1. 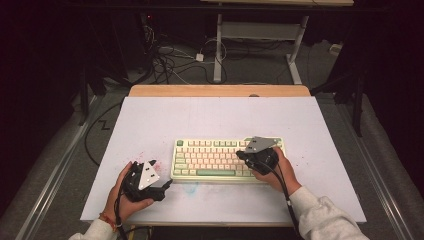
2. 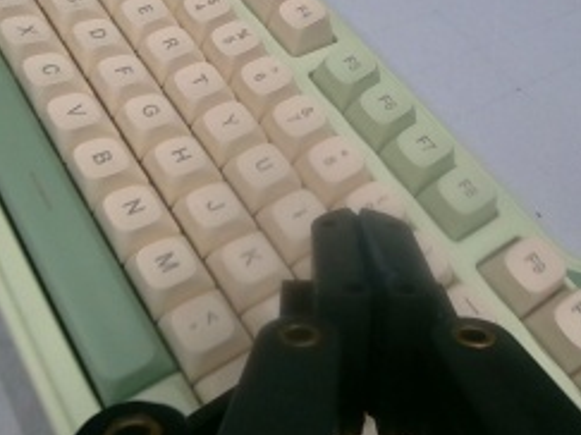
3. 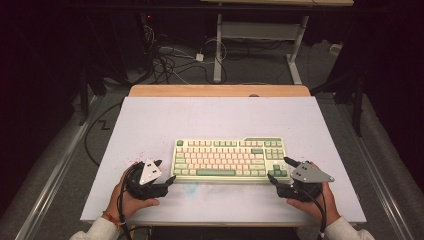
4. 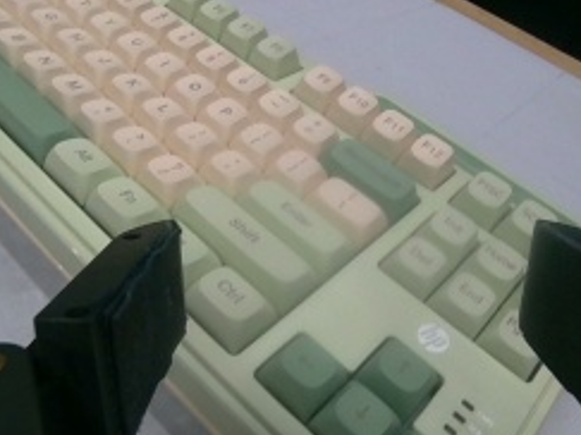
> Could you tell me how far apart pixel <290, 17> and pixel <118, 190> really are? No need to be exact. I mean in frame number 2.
9 cm
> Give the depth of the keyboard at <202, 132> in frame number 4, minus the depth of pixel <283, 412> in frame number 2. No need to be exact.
13 cm
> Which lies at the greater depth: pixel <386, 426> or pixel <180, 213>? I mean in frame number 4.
pixel <180, 213>
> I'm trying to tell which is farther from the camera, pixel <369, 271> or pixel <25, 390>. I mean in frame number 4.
pixel <369, 271>
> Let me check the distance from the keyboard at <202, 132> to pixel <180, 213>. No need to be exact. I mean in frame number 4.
4 cm
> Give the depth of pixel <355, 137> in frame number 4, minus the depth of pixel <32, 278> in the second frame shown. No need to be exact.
8 cm
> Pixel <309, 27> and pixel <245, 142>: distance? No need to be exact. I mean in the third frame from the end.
5 cm
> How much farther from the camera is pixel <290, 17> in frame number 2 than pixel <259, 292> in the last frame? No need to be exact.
3 cm
